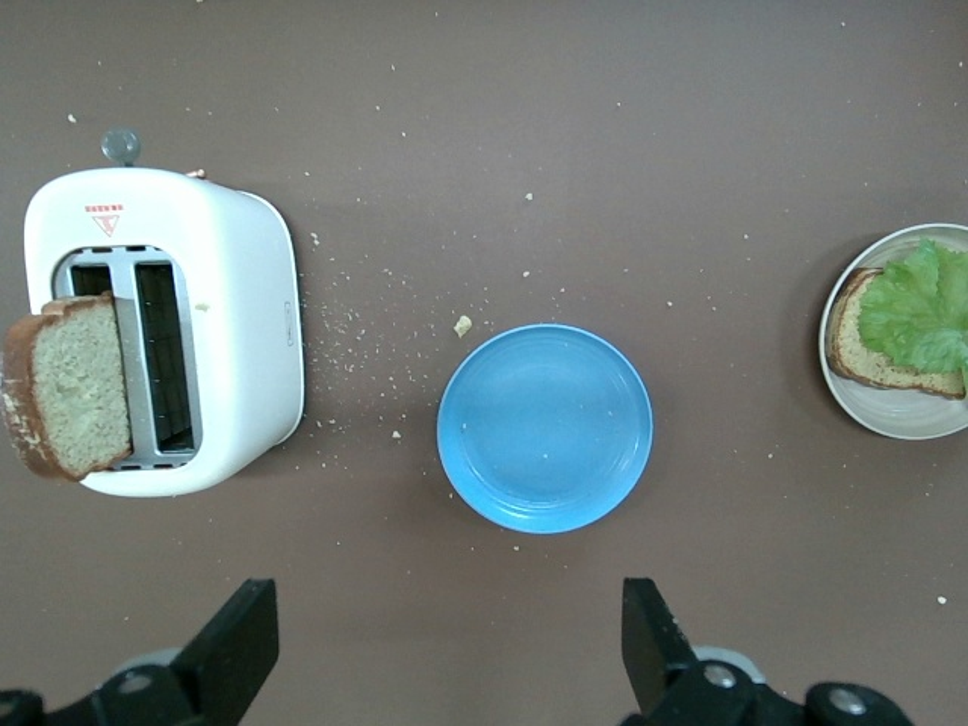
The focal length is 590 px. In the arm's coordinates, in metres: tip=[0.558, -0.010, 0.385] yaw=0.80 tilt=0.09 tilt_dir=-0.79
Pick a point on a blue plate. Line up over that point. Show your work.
Blue plate: at (546, 412)
Where the gripper would land: (478, 365)
Offset right in the image: about 0.063 m
Offset up in the image: about -0.048 m
Image right, in the arm's axes = (cos(yaw), sin(yaw)) = (cos(0.80), sin(0.80)) = (0.697, 0.717)
Image up, in the arm's axes = (-sin(yaw), cos(yaw)) = (-0.717, 0.697)
Move = offset right * image right + offset up * image up = 0.063 * (0.697, 0.717) + (-0.048) * (-0.717, 0.697) = (0.078, 0.012) m
New position = tip + move = (0.558, -0.010) + (0.078, 0.012) = (0.636, 0.002) m
Length of the move = sqrt(0.078^2 + 0.012^2) = 0.079 m
Lined up to begin with (within 0.02 m)? 0.079 >= 0.02, so no
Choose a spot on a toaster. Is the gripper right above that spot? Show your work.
Toaster: at (192, 256)
Where the gripper would land: (478, 365)
Offset right in the image: about -0.178 m
Offset up in the image: about 0.100 m
Image right, in the arm's axes = (cos(yaw), sin(yaw)) = (cos(0.80), sin(0.80)) = (0.697, 0.717)
Image up, in the arm's axes = (-sin(yaw), cos(yaw)) = (-0.717, 0.697)
Move = offset right * image right + offset up * image up = -0.178 * (0.697, 0.717) + 0.100 * (-0.717, 0.697) = (-0.196, -0.058) m
New position = tip + move = (0.558, -0.010) + (-0.196, -0.058) = (0.362, -0.068) m
Length of the move = sqrt((-0.196)^2 + (-0.058)^2) = 0.204 m
Lined up (within 0.02 m)? 0.204 >= 0.02, so no
